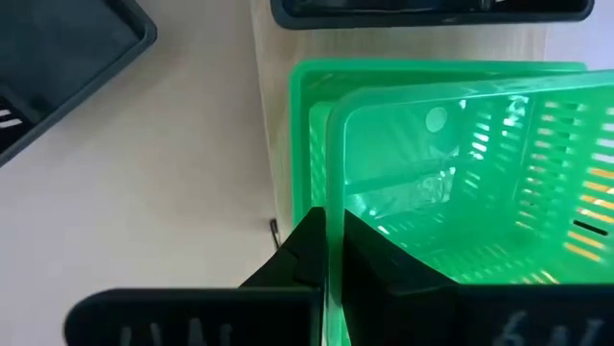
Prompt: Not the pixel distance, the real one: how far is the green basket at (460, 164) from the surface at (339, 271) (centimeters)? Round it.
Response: Approximately 14 centimeters.

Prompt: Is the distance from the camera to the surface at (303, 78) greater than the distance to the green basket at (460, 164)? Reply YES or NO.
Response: NO

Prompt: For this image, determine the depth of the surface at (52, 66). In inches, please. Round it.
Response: It's about 7 inches away.

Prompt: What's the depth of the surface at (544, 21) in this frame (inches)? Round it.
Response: The camera is 6 inches from the surface at (544, 21).

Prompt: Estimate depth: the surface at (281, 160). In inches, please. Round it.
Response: It's roughly 9 inches from the lens.

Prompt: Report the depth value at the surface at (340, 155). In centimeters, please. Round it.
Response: Close to 8 centimeters.

